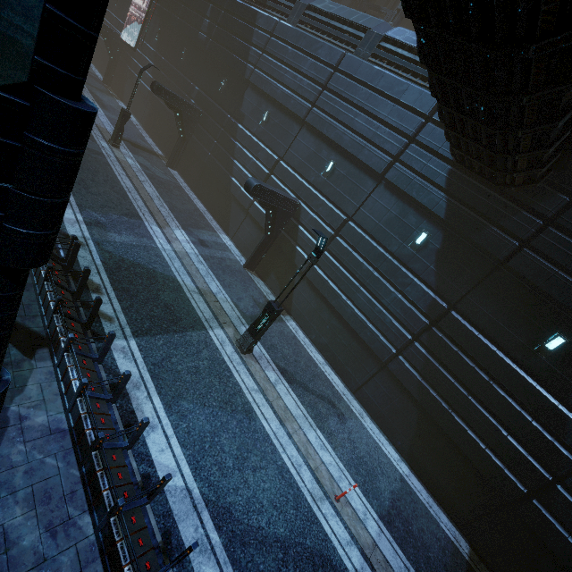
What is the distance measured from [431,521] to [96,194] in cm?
1962

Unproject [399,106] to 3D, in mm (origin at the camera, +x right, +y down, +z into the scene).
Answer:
(5052, -7945, 12680)

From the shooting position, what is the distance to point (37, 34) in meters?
1.46

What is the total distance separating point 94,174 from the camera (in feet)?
49.0

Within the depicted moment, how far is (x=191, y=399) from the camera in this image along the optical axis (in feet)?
27.7

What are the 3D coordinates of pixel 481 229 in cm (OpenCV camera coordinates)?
(730, -212, 1069)

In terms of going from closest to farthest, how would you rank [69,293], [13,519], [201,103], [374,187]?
[13,519] → [69,293] → [374,187] → [201,103]

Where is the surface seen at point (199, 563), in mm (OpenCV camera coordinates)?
(-1741, 5602, 5773)

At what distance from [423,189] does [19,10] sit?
13.0 m

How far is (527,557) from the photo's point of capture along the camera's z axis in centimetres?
977

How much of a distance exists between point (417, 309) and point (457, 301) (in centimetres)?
148

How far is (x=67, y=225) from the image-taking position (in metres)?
10.9

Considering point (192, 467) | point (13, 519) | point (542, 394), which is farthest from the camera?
point (542, 394)

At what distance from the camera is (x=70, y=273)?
30.2ft

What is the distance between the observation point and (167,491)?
6.38m

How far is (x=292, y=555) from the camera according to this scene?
6.89 metres

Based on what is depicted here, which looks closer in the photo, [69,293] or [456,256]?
[69,293]

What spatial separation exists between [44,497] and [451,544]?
41.4 ft

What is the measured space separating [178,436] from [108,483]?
2382 mm

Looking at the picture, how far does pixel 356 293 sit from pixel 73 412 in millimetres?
11057

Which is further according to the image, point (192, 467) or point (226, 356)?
point (226, 356)

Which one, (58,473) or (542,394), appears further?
(542,394)

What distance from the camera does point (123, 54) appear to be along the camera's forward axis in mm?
29312
